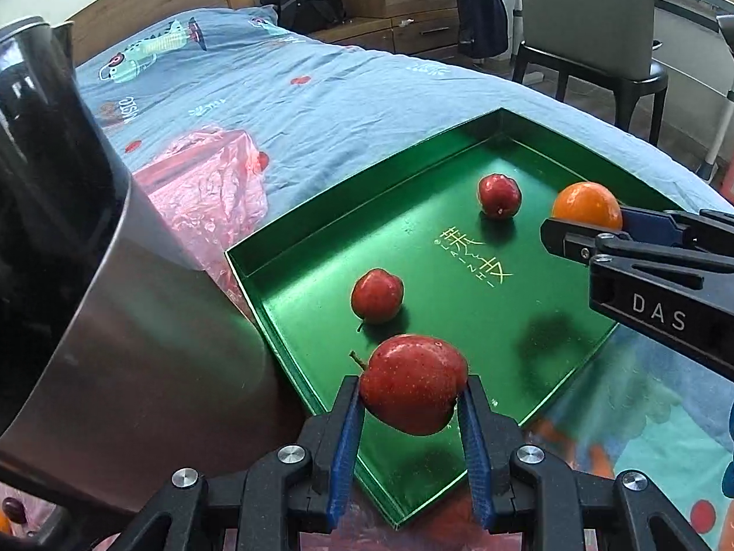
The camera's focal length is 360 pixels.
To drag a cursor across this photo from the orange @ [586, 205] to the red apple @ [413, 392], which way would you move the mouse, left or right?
left
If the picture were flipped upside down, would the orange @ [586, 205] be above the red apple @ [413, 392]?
no
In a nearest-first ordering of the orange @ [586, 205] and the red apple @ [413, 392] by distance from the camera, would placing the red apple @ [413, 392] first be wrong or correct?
correct
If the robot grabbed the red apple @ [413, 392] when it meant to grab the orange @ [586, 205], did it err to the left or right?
left
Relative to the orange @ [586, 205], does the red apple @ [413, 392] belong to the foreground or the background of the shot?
the foreground
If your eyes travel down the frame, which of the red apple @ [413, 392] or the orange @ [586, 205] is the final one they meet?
the red apple
